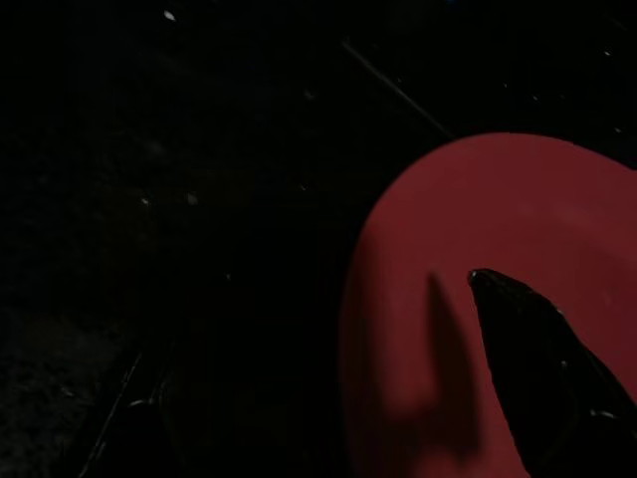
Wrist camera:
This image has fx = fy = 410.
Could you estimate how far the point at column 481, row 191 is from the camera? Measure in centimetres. Around 15.6 centimetres.
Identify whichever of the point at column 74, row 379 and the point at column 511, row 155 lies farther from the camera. The point at column 511, row 155.
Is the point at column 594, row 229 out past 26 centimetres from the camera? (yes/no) No.
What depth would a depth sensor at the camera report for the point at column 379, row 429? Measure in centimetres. Around 10.4 centimetres.
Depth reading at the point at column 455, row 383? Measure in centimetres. Around 12.2 centimetres.
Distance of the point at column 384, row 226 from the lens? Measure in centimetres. Around 12.7 centimetres.
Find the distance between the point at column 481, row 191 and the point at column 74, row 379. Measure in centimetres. Around 14.6 centimetres.
